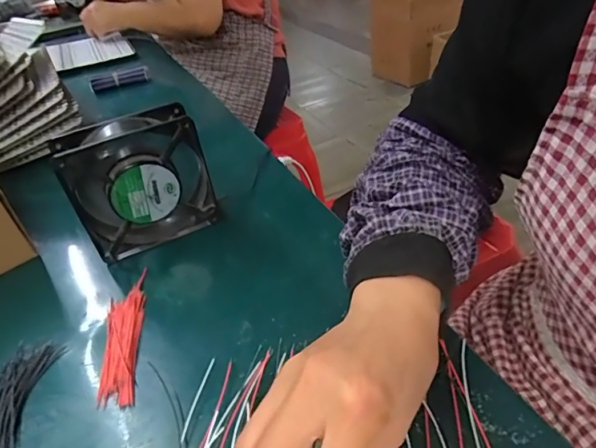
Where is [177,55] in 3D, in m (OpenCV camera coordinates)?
(-0.269, -0.376, 1.008)

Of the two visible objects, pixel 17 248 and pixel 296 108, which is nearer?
pixel 17 248

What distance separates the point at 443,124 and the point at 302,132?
0.889 meters

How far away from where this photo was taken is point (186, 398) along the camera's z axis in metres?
0.311

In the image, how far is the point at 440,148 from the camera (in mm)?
367

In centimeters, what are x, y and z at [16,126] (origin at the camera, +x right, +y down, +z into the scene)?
(-35.6, -12.4, 57.3)

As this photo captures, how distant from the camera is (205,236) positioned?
44.6 cm

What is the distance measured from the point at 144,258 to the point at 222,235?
78 mm

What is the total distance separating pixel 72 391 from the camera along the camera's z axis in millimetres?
329

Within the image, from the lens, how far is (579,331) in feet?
0.900

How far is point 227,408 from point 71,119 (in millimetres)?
465

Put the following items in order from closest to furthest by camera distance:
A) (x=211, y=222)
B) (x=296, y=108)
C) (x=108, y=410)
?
(x=108, y=410), (x=211, y=222), (x=296, y=108)

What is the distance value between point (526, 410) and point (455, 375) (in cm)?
4.3

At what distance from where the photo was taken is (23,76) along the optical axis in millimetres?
569

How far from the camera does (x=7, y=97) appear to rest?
0.563 meters

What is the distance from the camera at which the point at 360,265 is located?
31.0 centimetres

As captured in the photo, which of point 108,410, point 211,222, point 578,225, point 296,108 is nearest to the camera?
point 578,225

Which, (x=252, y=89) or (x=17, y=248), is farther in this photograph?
(x=252, y=89)

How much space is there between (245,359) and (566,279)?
214 millimetres

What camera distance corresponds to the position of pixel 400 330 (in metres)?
0.244

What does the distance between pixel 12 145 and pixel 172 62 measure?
0.500 meters

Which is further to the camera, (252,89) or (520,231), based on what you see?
(252,89)

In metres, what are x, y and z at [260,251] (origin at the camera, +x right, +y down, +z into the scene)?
(-0.036, 0.025, 0.425)
